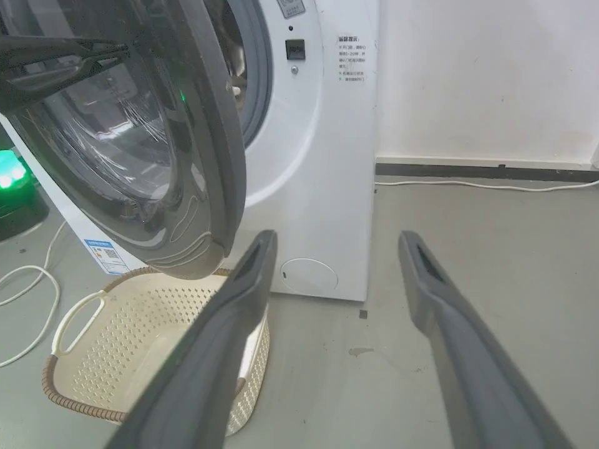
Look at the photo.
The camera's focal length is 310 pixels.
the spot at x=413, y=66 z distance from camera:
79 cm
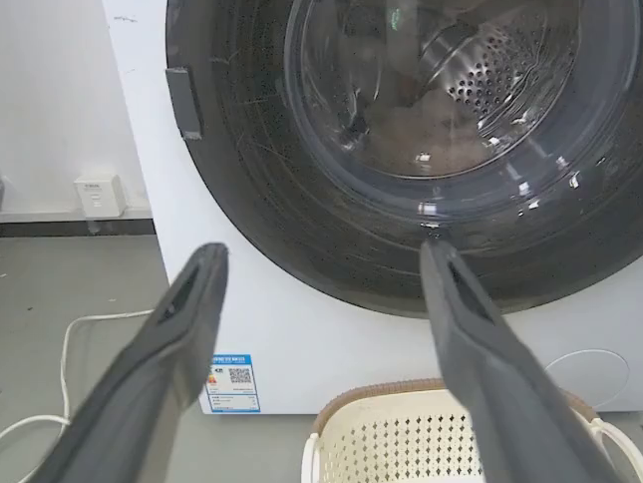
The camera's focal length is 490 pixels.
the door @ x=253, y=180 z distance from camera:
46 cm
